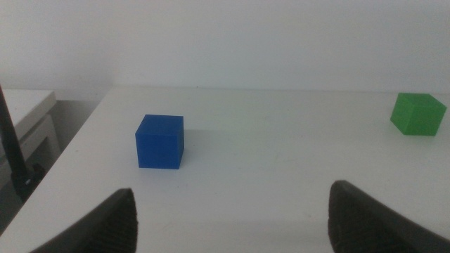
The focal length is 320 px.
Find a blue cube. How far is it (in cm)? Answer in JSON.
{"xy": [159, 141], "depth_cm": 38.7}
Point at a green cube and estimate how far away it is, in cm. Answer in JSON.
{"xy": [418, 113], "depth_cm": 48.0}
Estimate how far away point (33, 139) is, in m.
0.562
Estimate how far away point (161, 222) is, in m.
0.337
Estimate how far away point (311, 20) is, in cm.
58.6
